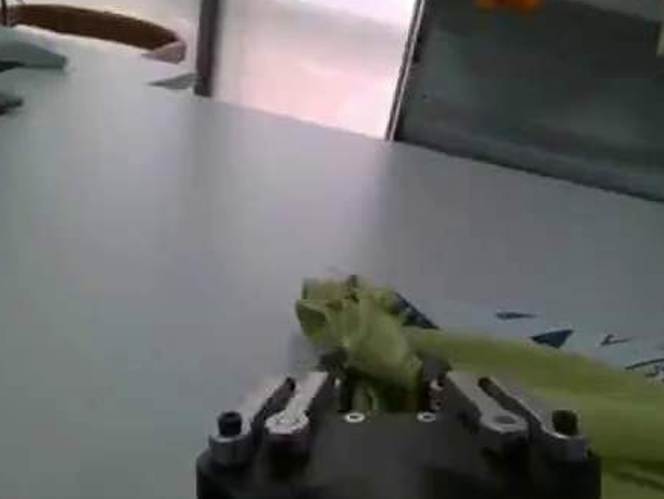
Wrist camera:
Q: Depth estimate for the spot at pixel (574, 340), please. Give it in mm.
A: 275mm
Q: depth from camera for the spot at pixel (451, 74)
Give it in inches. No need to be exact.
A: 57in
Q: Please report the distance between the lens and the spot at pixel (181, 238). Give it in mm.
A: 307mm
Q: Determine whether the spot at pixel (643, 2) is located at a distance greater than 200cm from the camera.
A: No
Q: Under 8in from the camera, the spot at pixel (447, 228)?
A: No
